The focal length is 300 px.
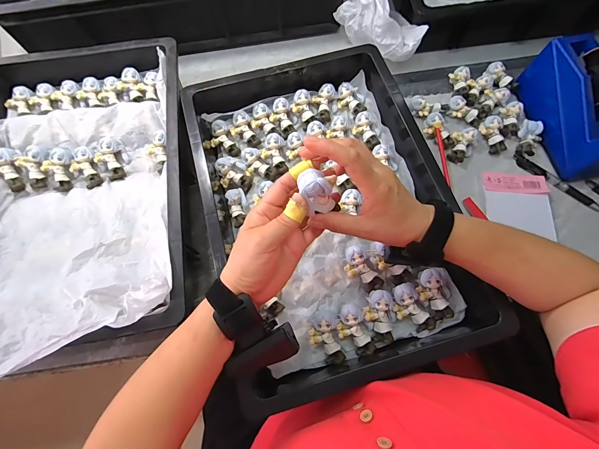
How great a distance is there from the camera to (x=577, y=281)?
28.1 cm

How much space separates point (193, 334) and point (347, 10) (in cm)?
56.3

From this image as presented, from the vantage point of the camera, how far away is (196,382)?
0.898 ft

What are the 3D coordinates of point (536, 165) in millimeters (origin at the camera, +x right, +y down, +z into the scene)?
(366, -90, 455)

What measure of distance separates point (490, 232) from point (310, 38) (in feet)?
1.678

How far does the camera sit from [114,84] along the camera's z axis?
0.485m

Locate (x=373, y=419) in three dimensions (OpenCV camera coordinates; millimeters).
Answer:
(65, 172, 260)

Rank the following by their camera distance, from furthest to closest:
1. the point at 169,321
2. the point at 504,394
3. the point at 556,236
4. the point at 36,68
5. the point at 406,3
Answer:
1. the point at 406,3
2. the point at 36,68
3. the point at 556,236
4. the point at 169,321
5. the point at 504,394

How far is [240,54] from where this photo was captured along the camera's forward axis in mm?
582

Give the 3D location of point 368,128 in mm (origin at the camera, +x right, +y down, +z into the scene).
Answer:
(106, -148, 458)

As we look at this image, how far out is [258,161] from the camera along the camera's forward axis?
17.46 inches

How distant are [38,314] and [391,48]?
635 millimetres

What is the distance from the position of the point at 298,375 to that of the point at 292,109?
15.26 inches

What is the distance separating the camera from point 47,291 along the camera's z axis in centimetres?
36.9

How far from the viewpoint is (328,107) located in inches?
18.87

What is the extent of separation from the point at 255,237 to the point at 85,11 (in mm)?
514

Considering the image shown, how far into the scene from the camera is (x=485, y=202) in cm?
44.2

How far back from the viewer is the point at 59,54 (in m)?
0.461

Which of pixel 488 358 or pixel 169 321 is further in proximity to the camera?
pixel 488 358

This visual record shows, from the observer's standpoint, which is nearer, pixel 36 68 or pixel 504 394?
pixel 504 394

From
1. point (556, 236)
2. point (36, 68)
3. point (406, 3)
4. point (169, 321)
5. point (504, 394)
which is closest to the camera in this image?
point (504, 394)

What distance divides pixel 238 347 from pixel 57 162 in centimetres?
39.7

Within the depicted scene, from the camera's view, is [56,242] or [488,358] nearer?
[56,242]
